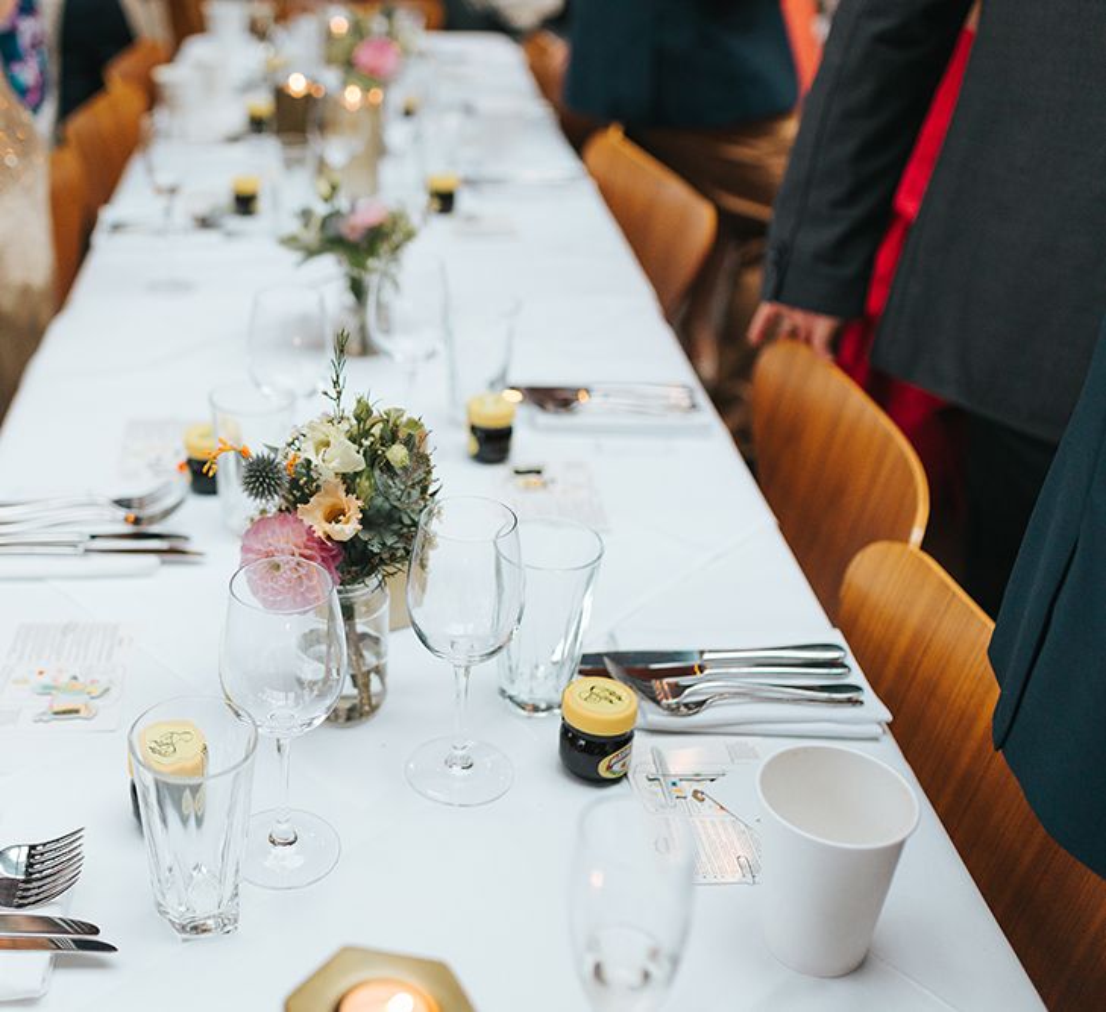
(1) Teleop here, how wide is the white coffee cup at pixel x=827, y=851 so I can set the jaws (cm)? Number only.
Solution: 7.7
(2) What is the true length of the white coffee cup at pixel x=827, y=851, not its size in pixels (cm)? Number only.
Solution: 13.1
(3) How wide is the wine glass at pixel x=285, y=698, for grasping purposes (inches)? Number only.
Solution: 2.5
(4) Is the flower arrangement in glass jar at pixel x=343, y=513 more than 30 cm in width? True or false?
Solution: false
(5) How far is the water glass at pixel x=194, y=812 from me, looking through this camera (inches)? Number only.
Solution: 43.6
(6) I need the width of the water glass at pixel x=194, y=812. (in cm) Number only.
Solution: 6.0
